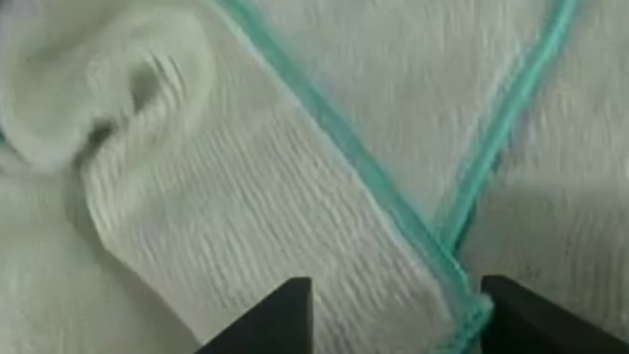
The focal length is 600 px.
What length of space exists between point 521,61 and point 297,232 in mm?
72

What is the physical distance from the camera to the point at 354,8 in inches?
6.89

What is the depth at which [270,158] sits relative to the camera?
0.144 metres

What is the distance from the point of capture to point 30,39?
5.60 inches

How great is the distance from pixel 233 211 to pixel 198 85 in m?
0.036

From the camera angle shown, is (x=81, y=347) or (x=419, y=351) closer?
(x=419, y=351)

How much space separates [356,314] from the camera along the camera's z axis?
123 millimetres

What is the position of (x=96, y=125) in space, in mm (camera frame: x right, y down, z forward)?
(-57, -13, 161)

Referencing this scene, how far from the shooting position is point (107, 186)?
15.6 centimetres

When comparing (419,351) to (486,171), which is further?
(486,171)

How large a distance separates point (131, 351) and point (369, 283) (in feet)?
0.231

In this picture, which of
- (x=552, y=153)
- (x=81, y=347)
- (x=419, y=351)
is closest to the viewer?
(x=419, y=351)

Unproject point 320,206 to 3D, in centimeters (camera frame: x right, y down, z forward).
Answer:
(0.1, 0.7, 13.5)

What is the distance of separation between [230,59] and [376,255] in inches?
2.60

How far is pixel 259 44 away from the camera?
159mm

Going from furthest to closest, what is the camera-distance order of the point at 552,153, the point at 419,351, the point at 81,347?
the point at 81,347 > the point at 552,153 > the point at 419,351

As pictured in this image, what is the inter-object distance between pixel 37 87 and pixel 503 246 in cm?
11.9

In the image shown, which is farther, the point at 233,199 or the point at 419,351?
the point at 233,199

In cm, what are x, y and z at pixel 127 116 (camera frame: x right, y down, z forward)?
(-4.9, -1.6, 15.9)

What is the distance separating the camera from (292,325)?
0.279 feet

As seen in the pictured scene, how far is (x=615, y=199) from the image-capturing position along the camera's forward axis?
118 millimetres

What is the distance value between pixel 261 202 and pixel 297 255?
17 millimetres

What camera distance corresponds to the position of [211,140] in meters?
0.152
